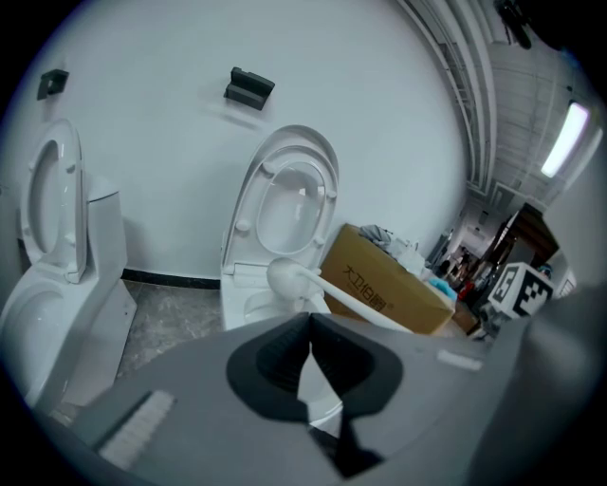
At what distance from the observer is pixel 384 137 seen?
0.757 meters

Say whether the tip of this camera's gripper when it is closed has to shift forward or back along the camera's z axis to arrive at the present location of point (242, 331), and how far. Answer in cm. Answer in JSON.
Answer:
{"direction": "back", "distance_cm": 3.8}

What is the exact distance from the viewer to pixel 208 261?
2.364 ft

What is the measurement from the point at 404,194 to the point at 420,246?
4.752ft

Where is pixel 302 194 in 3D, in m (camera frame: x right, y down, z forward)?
(-0.018, -0.189, 0.543)

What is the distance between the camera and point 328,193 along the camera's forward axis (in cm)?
51.2

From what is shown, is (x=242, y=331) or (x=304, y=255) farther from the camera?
(x=304, y=255)

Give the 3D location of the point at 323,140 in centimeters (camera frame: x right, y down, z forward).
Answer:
(6.5, -38.5, 47.5)

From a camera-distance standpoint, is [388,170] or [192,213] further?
[388,170]

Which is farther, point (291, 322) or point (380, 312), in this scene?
point (380, 312)

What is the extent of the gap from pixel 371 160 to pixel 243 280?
98.6 centimetres

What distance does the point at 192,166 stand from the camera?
0.468 m

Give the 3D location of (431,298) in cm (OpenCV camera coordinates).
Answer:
(54.2, 24.5, 48.7)

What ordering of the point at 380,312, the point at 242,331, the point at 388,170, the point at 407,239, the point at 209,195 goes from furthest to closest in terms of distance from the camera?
1. the point at 407,239
2. the point at 388,170
3. the point at 380,312
4. the point at 209,195
5. the point at 242,331

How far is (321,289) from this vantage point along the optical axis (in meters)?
0.587

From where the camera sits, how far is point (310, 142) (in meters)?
0.459

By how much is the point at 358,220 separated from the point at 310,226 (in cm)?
61.2

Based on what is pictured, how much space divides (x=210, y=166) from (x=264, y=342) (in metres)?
0.701

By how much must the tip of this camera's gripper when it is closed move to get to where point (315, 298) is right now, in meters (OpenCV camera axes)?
(0.026, 0.167, 0.431)

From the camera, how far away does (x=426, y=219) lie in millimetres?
1631

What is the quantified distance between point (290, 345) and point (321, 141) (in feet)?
1.971

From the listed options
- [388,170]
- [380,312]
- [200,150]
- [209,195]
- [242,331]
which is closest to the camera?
[242,331]

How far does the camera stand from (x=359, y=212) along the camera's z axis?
1.004 metres

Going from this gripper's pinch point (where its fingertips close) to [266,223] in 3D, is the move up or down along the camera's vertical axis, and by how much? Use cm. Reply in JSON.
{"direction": "up", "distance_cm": 12.2}

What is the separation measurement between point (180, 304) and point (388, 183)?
1617 millimetres

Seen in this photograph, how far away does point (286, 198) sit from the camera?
52.0 cm

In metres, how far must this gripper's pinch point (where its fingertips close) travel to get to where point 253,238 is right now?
0.396
